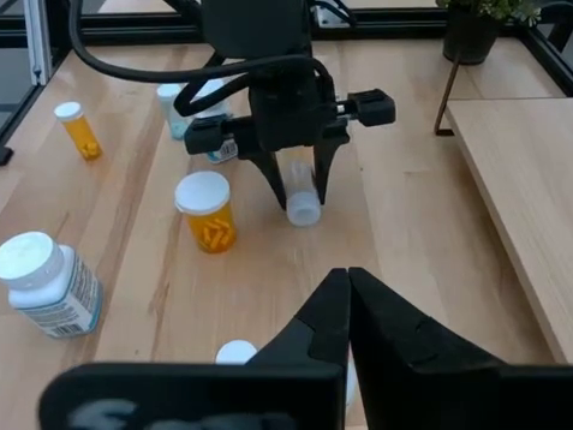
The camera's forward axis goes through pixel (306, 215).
- What translation, in cm, carries the fingertip point onto the bottle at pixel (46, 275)? Express it along the camera axes: x forward, y right, z down.
= (15.4, -19.0, 2.3)
